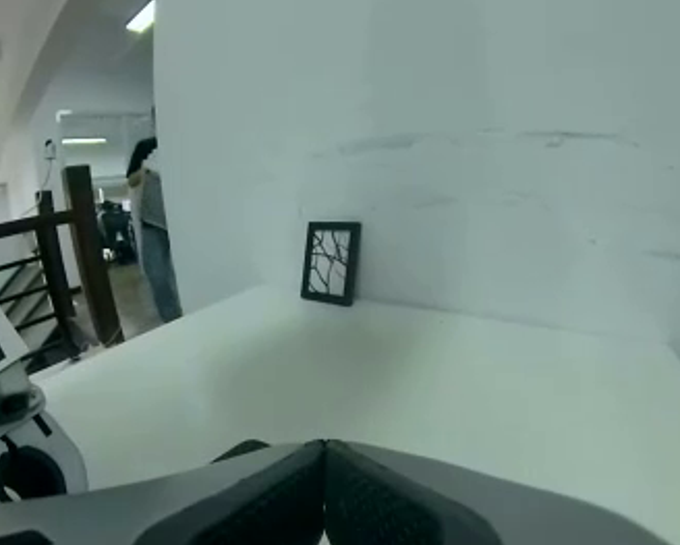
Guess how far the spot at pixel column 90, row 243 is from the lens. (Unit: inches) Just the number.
61.5
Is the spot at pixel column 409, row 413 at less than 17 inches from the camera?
Yes.
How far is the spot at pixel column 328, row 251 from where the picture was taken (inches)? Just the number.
22.8
